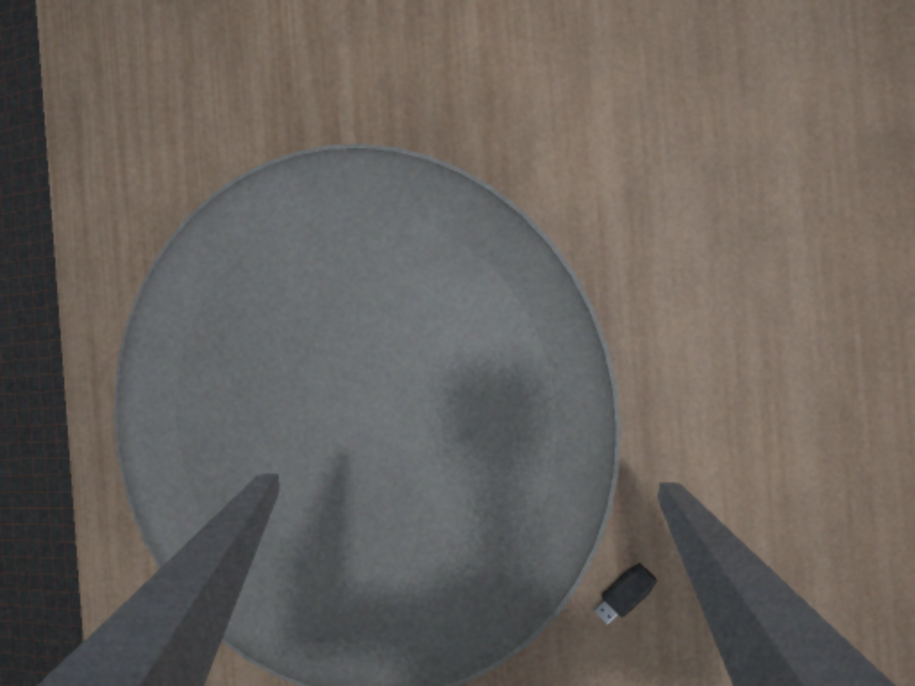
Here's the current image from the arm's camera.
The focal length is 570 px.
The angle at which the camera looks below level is 74°.
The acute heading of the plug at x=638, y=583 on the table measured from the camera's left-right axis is 48°.
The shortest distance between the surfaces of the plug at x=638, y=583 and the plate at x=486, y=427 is 0.017 m.
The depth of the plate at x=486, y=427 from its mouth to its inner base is 0.014 m.
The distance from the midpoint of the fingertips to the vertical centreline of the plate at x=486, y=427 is 0.083 m.
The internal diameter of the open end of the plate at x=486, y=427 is 0.244 m.
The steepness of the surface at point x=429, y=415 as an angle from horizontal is 0°.
